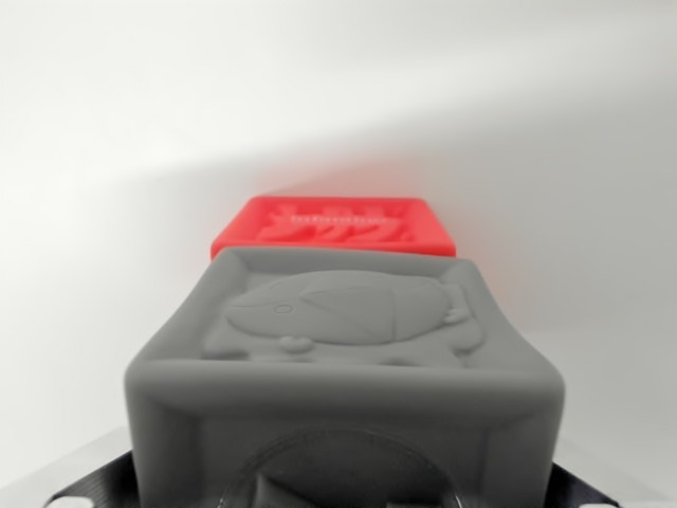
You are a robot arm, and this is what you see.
How far is the point at [550, 162] from where the picture was taken? Report lengths in inches. No need to be exact. -> Its depth is about 6 inches.
Relative to the camera, is the point at [381, 206] nearer than the point at [47, 364]? Yes or no? -> Yes
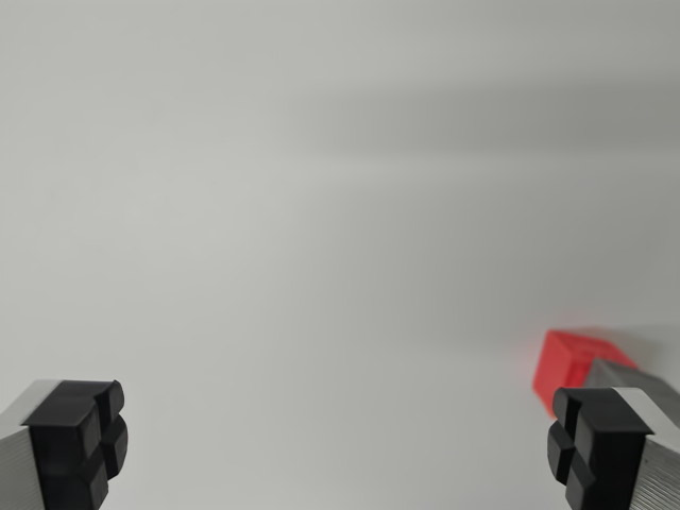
How far is the point at [306, 277] from where the picture was taken? Report lengths in inches. No need to be exact. -> Its depth is about 18 inches.
Relative to the camera, is the point at [35, 426] nearer than the point at [60, 211]? Yes or no? -> Yes
